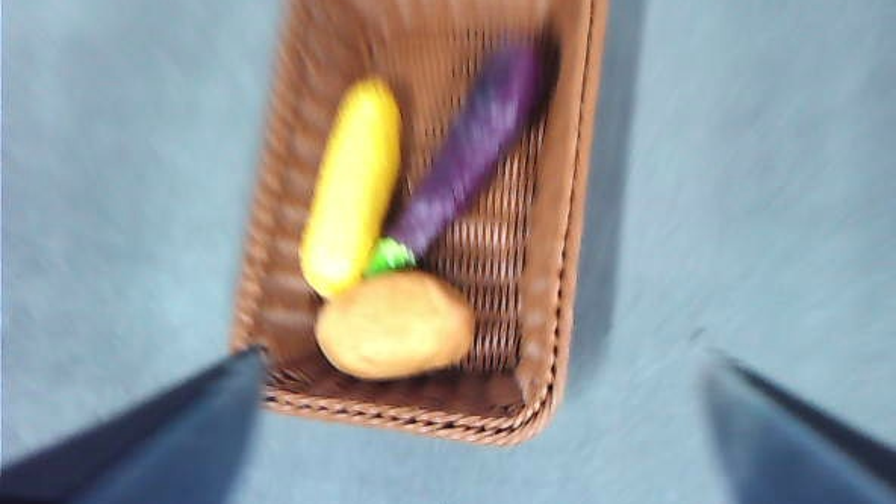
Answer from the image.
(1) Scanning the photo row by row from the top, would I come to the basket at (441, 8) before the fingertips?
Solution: Yes
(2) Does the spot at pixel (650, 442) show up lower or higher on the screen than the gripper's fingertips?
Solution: Lower
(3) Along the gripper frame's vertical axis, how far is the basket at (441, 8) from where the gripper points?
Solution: Up: 4.7 centimeters
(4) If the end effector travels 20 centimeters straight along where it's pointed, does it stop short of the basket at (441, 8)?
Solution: Yes
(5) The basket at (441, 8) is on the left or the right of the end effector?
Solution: Left
